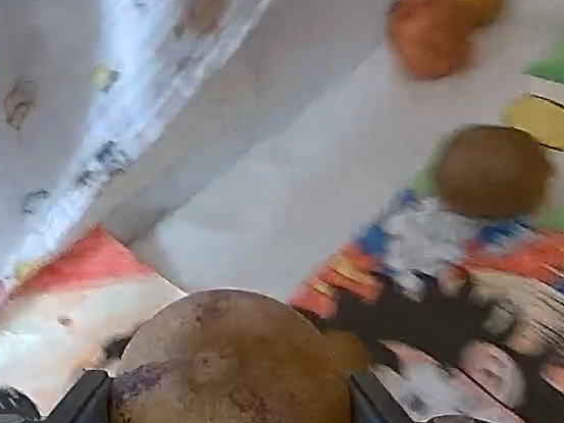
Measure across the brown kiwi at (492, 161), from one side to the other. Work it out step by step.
Real size ~ 4.9 cm
Edge pixels: (489, 220), (494, 125)
Size in the image = sqrt((494 - 489)**2 + (220 - 125)**2) = 95 px
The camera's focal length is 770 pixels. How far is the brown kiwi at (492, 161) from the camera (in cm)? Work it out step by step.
Distance = focal length * real size / size in the image = 770 * 4.9 / 95 = 39.7 cm
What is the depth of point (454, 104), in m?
0.49
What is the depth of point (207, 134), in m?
0.51
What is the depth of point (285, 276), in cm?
42.1
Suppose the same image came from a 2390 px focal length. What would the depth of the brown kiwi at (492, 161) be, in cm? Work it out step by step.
Distance = focal length * real size / size in the image = 2390 * 4.9 / 95 = 123.3 cm
